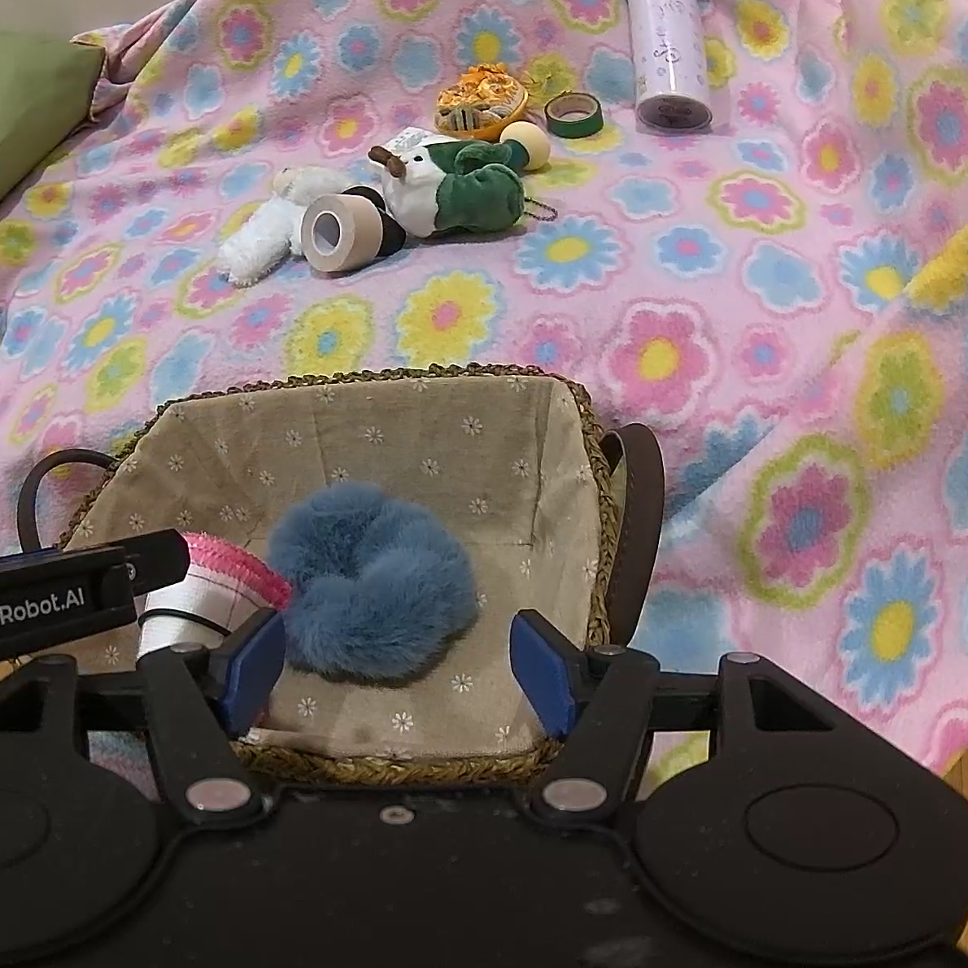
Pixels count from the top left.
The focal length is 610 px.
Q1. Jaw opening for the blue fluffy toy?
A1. around 8.4 centimetres

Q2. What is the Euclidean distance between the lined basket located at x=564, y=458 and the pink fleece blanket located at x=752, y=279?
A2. around 15.2 centimetres

